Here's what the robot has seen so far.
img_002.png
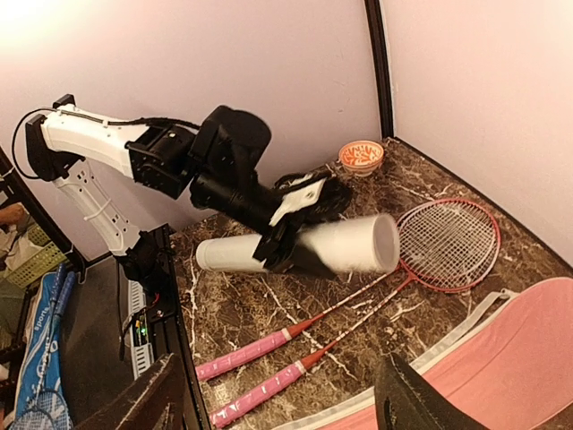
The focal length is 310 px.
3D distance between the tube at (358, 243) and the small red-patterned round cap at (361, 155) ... 51.3 cm
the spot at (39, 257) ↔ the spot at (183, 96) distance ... 67.4 cm
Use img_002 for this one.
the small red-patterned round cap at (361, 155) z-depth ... 78.9 cm
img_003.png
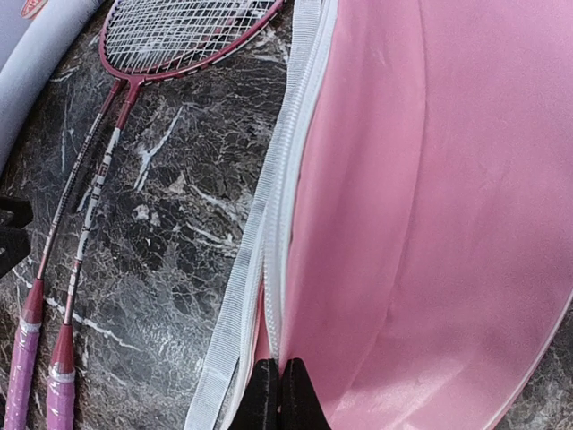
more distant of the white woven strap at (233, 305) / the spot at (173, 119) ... the spot at (173, 119)
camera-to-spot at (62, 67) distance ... 29.0 cm
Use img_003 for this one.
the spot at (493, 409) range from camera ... 11.4 cm
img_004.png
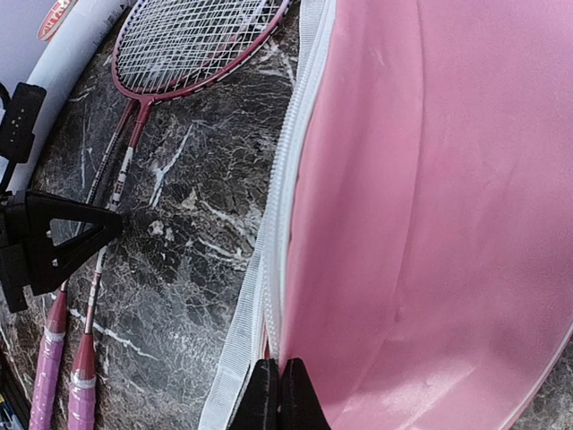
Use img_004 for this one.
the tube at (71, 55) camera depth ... 29.1 cm
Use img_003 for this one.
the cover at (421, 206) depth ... 14.2 cm
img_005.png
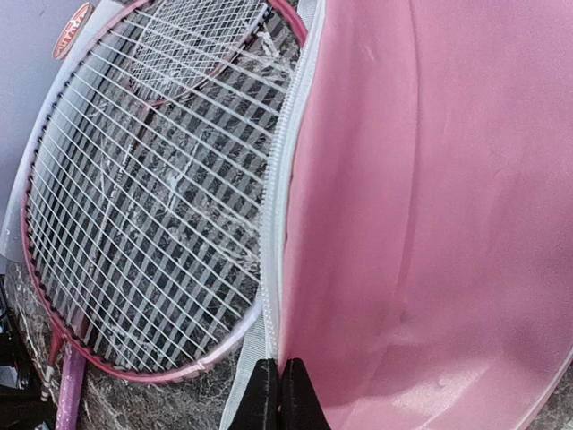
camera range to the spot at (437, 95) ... 14.9 cm
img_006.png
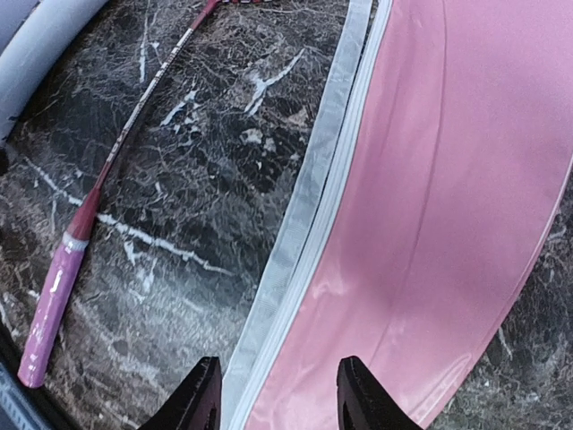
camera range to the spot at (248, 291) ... 20.5 cm
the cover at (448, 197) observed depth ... 17.5 cm
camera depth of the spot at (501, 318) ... 16.6 cm
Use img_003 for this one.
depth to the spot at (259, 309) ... 16.6 cm
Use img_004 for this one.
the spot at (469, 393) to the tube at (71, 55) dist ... 49.8 cm
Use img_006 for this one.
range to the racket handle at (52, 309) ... 21.0 cm
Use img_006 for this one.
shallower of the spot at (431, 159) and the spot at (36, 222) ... the spot at (431, 159)
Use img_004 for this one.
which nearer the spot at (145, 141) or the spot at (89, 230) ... the spot at (89, 230)
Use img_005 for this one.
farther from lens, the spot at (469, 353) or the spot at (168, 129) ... the spot at (168, 129)
